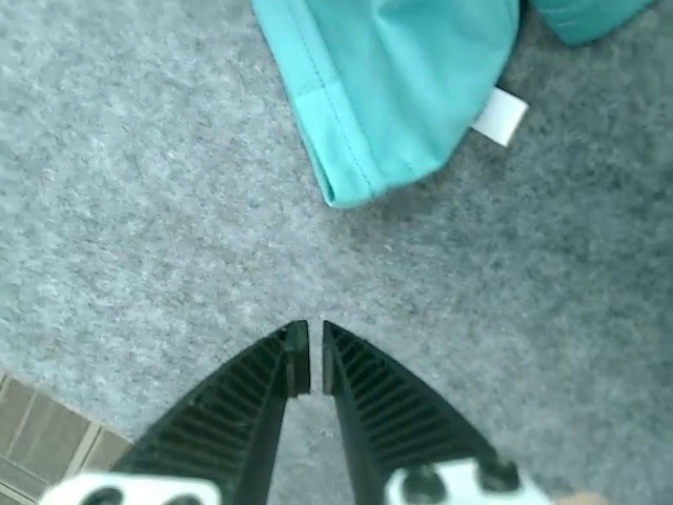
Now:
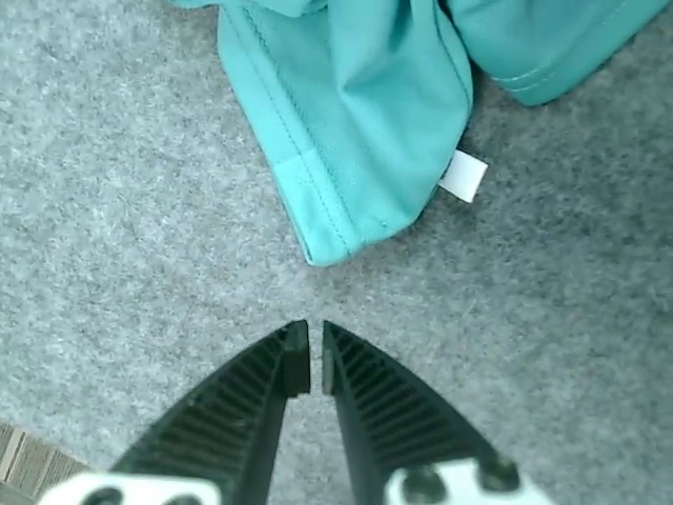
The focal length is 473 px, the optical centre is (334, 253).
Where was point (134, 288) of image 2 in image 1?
[135, 227]
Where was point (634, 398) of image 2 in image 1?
[648, 358]
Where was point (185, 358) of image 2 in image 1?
[189, 304]
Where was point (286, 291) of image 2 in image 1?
[299, 236]
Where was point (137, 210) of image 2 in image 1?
[141, 142]
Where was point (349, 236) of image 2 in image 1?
[374, 177]
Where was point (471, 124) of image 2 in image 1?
[509, 63]
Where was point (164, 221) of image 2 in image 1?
[171, 155]
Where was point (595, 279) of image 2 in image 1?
[621, 235]
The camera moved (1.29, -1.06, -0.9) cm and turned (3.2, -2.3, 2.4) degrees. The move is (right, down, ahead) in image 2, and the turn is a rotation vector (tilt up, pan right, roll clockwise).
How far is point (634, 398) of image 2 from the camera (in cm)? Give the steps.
Same point in image 1: (648, 358)
Lens distortion: small
With the camera's turn undone = (648, 358) rotated by (-3.2, 2.3, -2.4) degrees = (686, 375)
Parallax in x = 686 - 634 = 52 px
Pixels from centre = 686 - 334 = 352 px
Depth = (focal length * move right - pixels from centre * move ahead) / parallax = (473 * 1.29 - 352 * (-0.9)) / 52 = (610.17 - (-316.8)) / 52 = 926.97 / 52 = 17.8 cm
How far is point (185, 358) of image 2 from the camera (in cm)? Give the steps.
Same point in image 1: (189, 304)
Lens distortion: small
With the camera's turn undone = (189, 304) rotated by (-3.2, 2.3, -2.4) degrees = (211, 336)
Parallax in x = 211 - 185 = 26 px
Pixels from centre = 211 - 334 = -123 px
Depth = (focal length * move right - pixels from centre * move ahead) / parallax = (473 * 1.29 - (-123) * (-0.9)) / 26 = (610.17 - 110.7) / 26 = 499.47 / 26 = 19.2 cm
